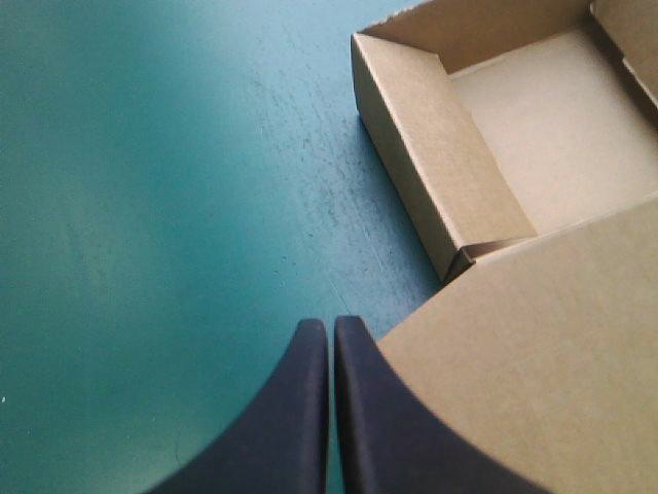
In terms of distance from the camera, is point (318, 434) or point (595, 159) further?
point (595, 159)

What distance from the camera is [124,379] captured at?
415 mm

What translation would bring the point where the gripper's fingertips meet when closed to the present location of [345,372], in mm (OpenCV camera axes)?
(2, -4, -28)

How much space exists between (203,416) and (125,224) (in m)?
0.185

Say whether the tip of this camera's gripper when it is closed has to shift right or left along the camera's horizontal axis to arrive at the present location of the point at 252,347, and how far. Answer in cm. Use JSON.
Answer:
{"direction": "left", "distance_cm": 6.0}

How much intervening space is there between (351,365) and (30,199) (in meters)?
0.490

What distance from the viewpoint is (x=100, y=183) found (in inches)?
19.12

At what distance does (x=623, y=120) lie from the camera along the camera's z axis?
17.42 inches

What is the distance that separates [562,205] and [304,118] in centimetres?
24.0

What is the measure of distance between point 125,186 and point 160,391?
192 mm

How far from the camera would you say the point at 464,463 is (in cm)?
6.3

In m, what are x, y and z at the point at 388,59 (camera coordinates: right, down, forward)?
(0.048, -0.124, 0.389)

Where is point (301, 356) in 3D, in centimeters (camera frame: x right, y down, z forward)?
(-0.4, 2.5, 9.6)

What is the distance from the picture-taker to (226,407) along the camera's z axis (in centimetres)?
39.7

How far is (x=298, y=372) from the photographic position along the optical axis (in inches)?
3.56

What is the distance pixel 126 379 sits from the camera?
1.359 ft

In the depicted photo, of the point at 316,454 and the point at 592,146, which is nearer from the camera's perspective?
the point at 316,454

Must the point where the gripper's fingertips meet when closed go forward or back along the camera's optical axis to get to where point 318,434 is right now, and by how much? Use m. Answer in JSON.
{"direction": "back", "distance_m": 0.044}

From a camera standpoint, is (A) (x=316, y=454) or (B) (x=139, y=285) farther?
(B) (x=139, y=285)

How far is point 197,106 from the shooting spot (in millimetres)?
505

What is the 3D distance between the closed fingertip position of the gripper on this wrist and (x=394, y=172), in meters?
0.311

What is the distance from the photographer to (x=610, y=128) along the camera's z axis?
1.449ft

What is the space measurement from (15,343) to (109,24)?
34.3 centimetres

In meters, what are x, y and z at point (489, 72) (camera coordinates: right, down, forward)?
(0.153, -0.139, 0.475)

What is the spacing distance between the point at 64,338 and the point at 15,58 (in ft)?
1.061
